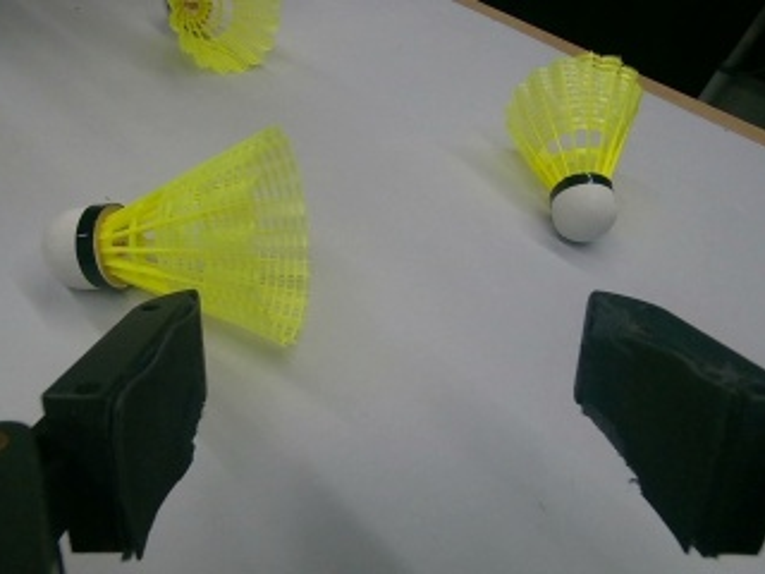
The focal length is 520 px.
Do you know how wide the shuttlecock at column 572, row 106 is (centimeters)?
5.2
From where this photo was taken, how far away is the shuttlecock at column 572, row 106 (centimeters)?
23.5
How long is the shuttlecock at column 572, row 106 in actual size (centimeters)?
7.4
